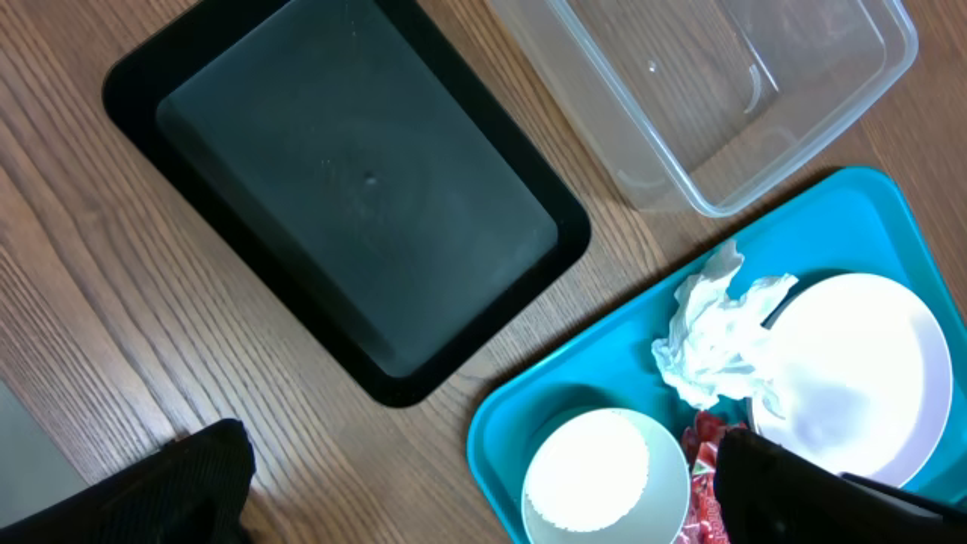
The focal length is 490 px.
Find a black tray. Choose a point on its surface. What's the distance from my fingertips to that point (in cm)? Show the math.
Where the fingertips would meet: at (481, 447), depth ≈ 9.5 cm
Black tray: at (404, 248), depth ≈ 35.0 cm
Forward = object depth - fingertip depth = 35.0 - 9.5 = 25.5 cm
Right of the fingertips ≈ -5.7 cm
Down from the fingertips ≈ -5.2 cm
Straight-line distance = √(forward² + right² + down²) = √(25.5² + (-5.7)² + (-5.2)²) = 26.6 cm
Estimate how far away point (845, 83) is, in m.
0.322
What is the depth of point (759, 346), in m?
0.338
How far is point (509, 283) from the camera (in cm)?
36.3
